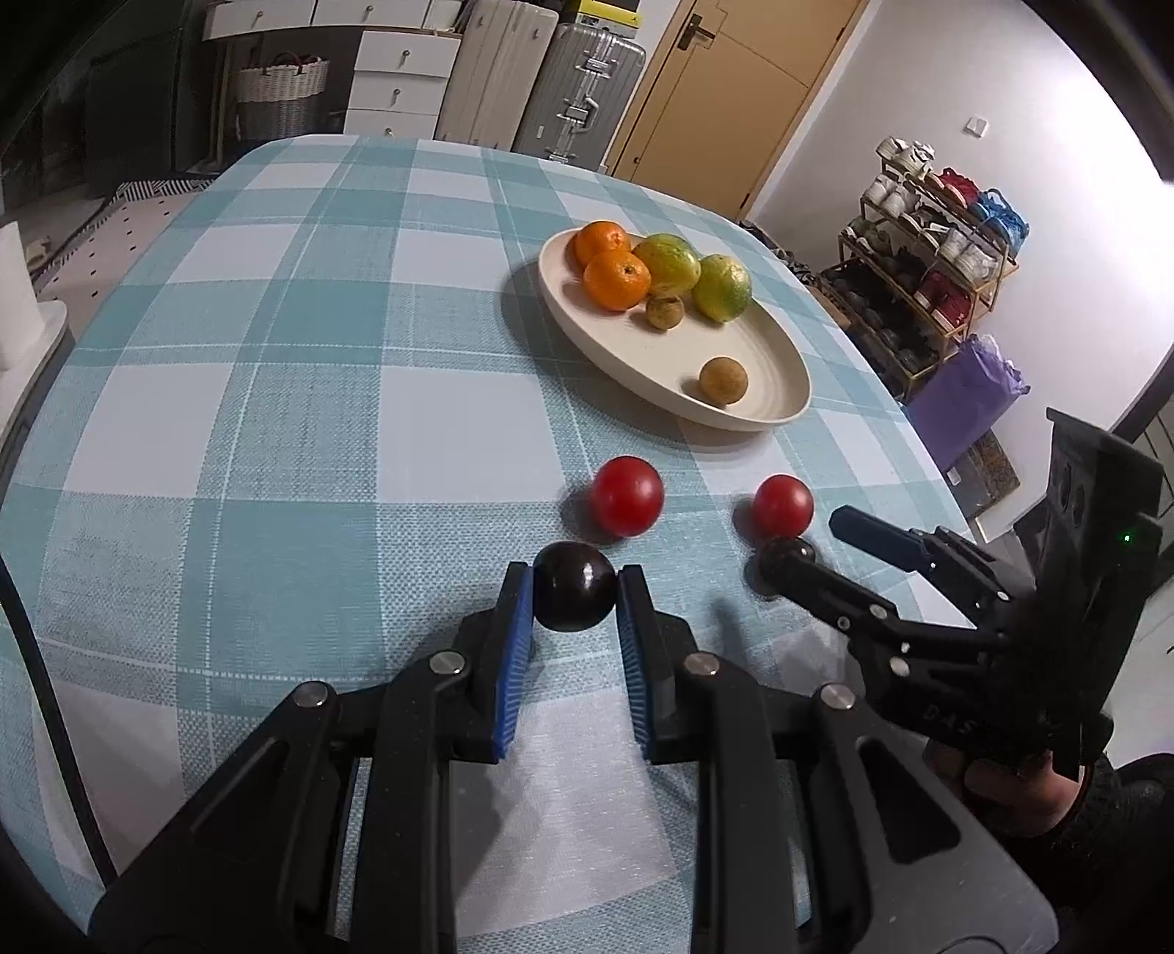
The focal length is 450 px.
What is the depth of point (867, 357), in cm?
166.6
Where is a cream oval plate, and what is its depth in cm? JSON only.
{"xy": [764, 346], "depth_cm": 35.4}
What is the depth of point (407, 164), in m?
0.392
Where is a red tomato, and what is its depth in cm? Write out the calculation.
Location: (625, 488)
Endpoints: (627, 456), (627, 536)
Size in the image = 536 - 456 = 80 px
Physical size ≈ 3.4 cm
Distance = focal length × physical size / size in the image = 450 × 3.4 / 80 = 19.1 cm
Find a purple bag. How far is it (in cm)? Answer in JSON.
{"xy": [960, 425], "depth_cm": 125.1}
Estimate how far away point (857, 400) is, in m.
0.402
